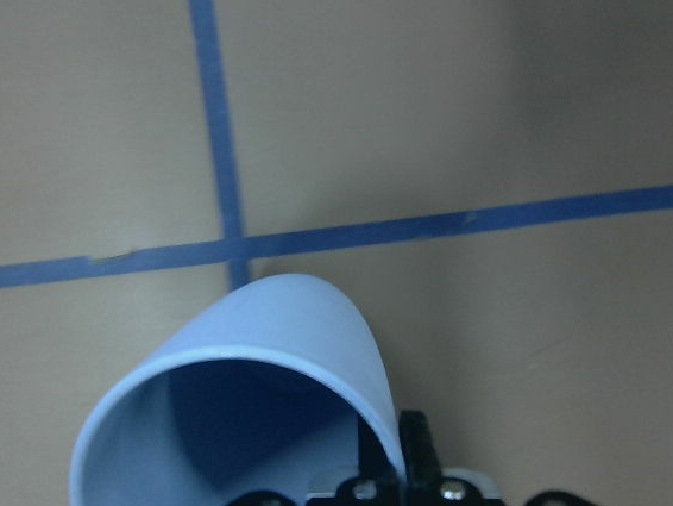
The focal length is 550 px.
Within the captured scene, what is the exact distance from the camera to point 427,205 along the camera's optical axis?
0.234m

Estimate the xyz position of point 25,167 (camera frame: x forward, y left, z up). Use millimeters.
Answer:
(237, 132, 37)

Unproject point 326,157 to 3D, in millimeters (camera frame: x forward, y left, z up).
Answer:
(231, 4, 40)

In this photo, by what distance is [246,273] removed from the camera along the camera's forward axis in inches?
9.61

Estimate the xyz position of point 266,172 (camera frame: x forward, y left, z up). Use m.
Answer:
(0.233, 0.029, 0.034)

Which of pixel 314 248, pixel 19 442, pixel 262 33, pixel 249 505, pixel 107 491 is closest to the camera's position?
pixel 249 505

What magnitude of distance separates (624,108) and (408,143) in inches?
3.49

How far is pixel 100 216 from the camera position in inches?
9.48

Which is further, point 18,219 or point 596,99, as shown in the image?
point 18,219

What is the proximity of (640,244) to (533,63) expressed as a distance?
0.090 m

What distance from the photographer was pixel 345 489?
0.114 metres

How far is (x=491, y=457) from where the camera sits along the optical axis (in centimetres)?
26.0

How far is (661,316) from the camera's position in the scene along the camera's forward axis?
0.241 meters

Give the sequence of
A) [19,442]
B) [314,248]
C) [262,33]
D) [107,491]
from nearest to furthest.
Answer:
[107,491] < [262,33] < [314,248] < [19,442]

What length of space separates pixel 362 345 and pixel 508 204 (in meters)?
0.099

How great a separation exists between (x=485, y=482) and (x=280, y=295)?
93mm

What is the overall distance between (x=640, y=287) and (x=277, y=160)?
0.546ft

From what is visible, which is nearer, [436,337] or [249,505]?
[249,505]

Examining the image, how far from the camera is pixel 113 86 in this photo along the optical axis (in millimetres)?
228

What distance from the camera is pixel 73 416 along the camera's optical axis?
26.4cm

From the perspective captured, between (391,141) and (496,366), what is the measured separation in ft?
0.366

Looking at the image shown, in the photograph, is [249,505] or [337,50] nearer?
[249,505]

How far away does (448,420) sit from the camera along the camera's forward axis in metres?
0.256
